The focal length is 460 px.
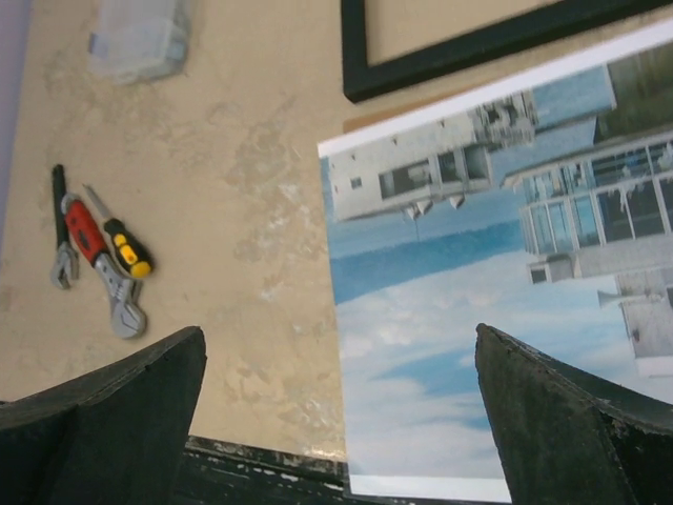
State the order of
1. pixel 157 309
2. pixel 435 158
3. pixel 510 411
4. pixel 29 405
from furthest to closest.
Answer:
pixel 157 309 > pixel 435 158 > pixel 510 411 > pixel 29 405

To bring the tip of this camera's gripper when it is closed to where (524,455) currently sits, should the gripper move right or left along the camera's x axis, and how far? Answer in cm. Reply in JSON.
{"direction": "right", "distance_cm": 4.4}

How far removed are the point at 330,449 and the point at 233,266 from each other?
0.199m

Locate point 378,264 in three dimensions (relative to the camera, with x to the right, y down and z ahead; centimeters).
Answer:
(3.5, 1.0, 38.0)

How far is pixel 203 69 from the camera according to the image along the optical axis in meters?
0.534

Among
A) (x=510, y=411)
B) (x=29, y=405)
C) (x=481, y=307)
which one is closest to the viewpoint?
(x=29, y=405)

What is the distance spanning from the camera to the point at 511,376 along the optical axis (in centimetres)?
11.3

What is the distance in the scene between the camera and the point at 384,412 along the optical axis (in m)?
0.359

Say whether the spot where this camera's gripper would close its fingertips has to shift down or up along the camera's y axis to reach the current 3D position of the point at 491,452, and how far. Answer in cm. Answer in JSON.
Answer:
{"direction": "down", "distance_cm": 11.1}

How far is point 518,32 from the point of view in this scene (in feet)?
1.105

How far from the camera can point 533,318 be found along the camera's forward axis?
31.2 centimetres

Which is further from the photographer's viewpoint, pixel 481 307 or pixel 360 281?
pixel 360 281

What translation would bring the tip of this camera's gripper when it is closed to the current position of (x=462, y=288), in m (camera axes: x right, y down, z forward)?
(0.094, -0.001, 0.193)

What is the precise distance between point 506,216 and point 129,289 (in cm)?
41.4

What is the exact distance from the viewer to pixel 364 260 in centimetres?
38.6

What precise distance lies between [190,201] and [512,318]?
1.181 ft

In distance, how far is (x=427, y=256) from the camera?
1.176 feet

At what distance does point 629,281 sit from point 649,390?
6.8 centimetres

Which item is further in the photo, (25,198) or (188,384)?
(25,198)

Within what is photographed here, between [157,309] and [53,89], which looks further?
[53,89]

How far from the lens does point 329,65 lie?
438 millimetres

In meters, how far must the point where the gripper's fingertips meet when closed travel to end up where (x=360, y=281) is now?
0.239

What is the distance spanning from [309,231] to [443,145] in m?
0.141

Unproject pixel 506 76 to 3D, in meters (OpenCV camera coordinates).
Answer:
(0.130, -0.135, 0.347)

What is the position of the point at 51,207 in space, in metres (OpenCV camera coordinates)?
(-0.414, -0.065, 0.664)

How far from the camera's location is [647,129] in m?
0.291

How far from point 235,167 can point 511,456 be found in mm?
423
